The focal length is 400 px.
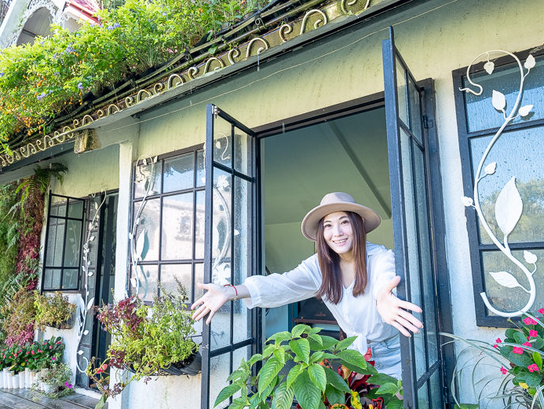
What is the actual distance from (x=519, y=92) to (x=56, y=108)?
3.50 metres

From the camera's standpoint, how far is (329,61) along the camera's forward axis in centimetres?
250

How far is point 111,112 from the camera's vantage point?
3060 millimetres

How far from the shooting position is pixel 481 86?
191 centimetres

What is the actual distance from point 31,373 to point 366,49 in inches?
197

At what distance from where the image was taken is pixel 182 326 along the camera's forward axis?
269 cm

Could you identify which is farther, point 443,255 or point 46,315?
point 46,315

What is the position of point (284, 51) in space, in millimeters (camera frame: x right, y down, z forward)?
(76, -939, 2447)

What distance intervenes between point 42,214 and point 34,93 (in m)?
2.53

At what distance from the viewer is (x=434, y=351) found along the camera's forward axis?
1.73 meters

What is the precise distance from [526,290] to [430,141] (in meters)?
0.79

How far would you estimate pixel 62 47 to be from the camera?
3.16 meters

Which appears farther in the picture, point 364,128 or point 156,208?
point 364,128

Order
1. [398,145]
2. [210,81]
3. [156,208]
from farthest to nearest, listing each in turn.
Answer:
1. [156,208]
2. [210,81]
3. [398,145]

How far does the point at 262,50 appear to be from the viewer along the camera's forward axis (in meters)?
2.15

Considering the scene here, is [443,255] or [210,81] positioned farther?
[210,81]

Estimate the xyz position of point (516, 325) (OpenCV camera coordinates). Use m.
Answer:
(0.99, 0.49, 1.63)

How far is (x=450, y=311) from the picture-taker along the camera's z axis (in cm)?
185

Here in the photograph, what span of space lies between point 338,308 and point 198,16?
225 centimetres

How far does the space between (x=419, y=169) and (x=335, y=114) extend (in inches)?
30.7

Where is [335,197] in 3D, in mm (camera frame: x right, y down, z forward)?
(341, -41, 2151)

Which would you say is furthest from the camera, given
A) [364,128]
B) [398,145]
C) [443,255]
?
[364,128]

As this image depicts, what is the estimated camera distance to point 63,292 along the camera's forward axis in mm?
4931
